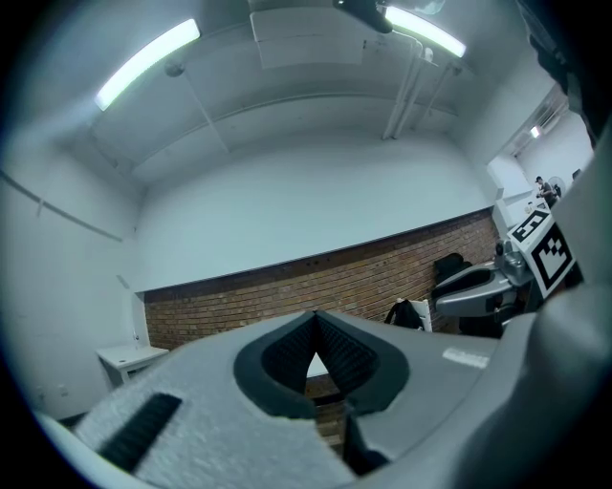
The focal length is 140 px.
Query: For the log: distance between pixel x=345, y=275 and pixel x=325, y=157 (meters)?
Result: about 1.34 meters
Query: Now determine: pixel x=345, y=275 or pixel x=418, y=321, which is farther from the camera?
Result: pixel x=345, y=275
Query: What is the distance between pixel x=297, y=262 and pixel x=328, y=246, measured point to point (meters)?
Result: about 0.33 meters
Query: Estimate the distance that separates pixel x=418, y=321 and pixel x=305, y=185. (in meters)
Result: about 1.54 meters
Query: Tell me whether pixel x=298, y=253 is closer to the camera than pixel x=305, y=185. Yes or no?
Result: yes
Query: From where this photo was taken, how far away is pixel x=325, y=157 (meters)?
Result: about 1.54 meters
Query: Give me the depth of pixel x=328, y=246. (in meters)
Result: about 1.23 meters
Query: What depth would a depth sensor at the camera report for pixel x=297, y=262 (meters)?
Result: about 1.34 meters
